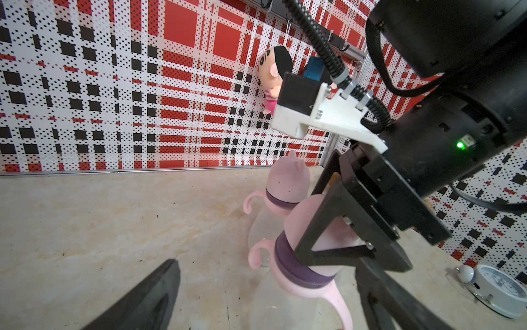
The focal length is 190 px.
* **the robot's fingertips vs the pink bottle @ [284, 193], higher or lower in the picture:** lower
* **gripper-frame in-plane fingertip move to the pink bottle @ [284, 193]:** 1.1 inches to the right, 2.8 inches down
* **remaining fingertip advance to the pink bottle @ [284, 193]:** 6.3 inches
